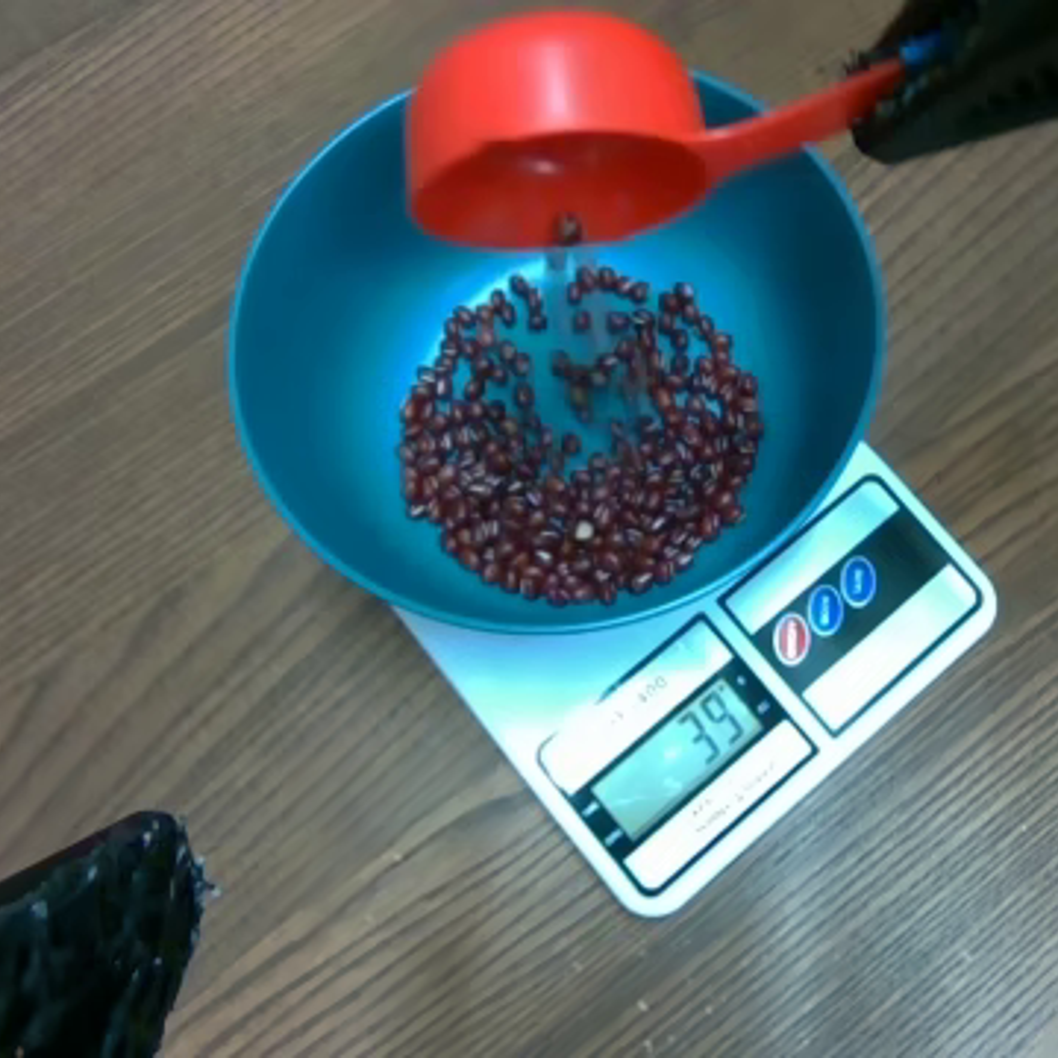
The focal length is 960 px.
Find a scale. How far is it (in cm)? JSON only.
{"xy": [894, 633], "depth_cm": 30.2}
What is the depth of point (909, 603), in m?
0.304
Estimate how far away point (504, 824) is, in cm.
30.1
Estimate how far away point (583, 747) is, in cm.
29.0
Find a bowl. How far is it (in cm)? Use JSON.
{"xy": [307, 324], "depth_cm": 27.0}
